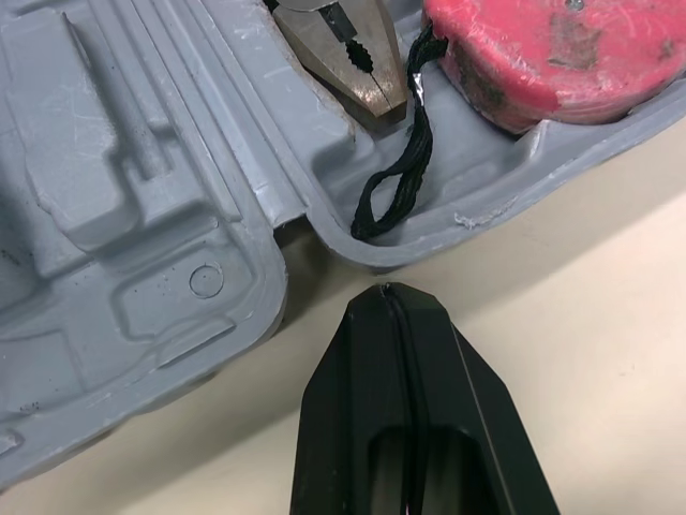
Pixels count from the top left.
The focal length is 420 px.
Question: I'd like the distance from the camera to the tape measure at (547, 48).
Answer: 9.7 cm

Question: Find the distance between the tape measure at (547, 48) and the spot at (192, 315).
Answer: 10.2 cm

Question: What distance separates the spot at (229, 247) from the camera?
Answer: 10.1 cm

Question: Is distance camera to the spot at (155, 429) smaller than 4.1 cm?
Answer: No

Question: Is the separation between the spot at (493, 37) and the camera under 4.8 cm?
Answer: No

